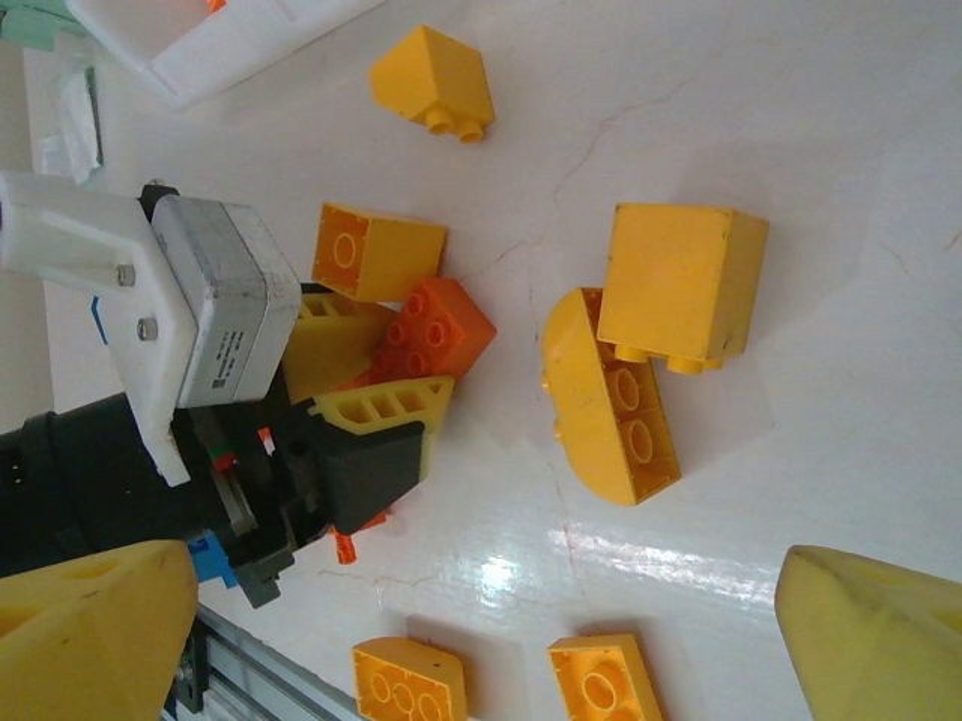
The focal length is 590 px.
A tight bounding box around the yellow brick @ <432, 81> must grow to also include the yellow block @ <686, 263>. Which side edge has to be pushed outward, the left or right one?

right

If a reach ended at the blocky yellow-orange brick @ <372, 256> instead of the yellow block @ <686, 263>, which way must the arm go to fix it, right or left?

right

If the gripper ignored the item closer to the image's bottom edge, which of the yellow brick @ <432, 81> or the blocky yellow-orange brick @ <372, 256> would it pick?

the yellow brick

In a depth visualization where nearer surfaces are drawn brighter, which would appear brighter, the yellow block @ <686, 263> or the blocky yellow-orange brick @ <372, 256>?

the yellow block

